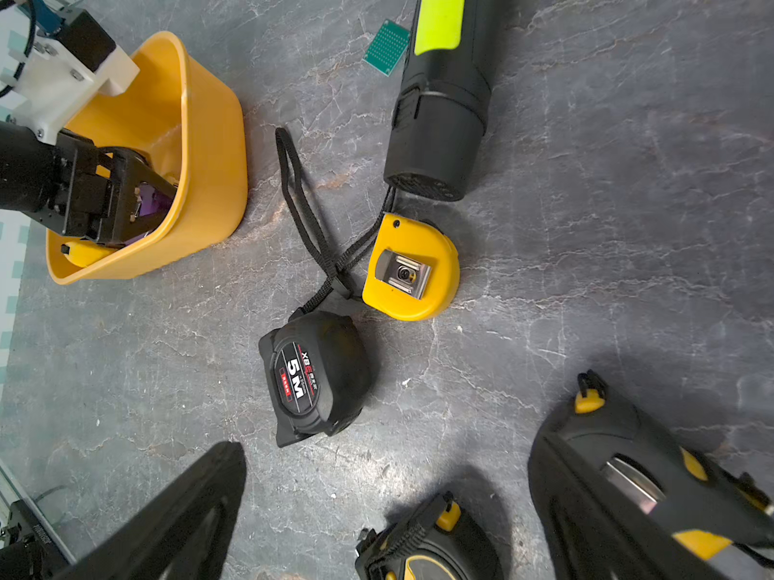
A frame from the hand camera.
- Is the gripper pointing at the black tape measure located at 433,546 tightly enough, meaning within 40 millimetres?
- nope
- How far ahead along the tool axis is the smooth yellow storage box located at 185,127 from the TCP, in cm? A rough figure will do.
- The smooth yellow storage box located at 185,127 is 19 centimetres ahead.
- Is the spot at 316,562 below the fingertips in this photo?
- Yep.
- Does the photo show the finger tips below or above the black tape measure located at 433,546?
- The finger tips appear above the black tape measure located at 433,546 in the photo.
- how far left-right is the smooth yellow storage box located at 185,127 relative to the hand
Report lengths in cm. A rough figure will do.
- Roughly 15 centimetres left.
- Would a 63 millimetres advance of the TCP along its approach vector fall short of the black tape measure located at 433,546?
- nope
